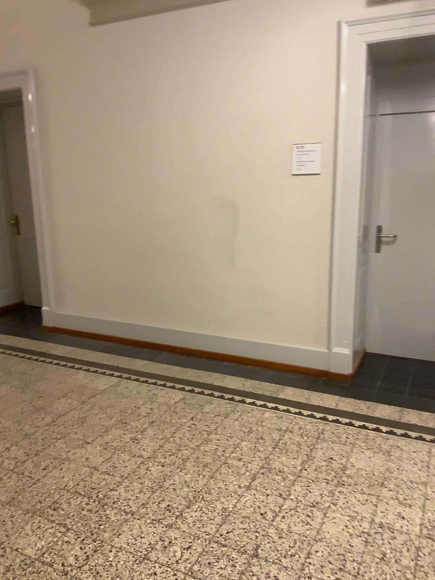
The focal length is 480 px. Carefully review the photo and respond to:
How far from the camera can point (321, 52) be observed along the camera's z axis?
3293 millimetres

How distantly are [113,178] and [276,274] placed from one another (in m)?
1.71

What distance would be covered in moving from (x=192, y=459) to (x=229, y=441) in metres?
0.27

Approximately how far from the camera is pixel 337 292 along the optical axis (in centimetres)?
356

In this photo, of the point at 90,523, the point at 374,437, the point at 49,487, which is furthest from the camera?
the point at 374,437

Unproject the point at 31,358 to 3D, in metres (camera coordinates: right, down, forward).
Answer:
(-1.61, 0.65, 4.21)

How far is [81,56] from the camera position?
419cm

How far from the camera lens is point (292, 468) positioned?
2551 mm

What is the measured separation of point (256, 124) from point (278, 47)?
0.54 metres

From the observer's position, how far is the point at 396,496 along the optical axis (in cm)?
232

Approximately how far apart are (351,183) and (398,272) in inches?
39.9

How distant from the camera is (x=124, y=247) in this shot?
4.39m

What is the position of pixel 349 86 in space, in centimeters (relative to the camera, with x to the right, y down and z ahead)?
(89, -133, 324)

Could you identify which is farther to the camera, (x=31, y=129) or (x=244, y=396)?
(x=31, y=129)

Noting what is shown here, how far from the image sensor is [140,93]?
400 centimetres

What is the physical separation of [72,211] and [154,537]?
10.7 feet

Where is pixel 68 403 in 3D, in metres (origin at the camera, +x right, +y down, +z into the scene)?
(-1.03, 0.83, 3.33)

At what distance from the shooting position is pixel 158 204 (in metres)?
4.13

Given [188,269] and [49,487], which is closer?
[49,487]

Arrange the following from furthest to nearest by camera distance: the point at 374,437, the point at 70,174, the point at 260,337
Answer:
the point at 70,174
the point at 260,337
the point at 374,437

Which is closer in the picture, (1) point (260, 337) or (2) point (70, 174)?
(1) point (260, 337)

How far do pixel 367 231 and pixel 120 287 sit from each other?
2.25 m

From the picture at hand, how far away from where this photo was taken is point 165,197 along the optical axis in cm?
409
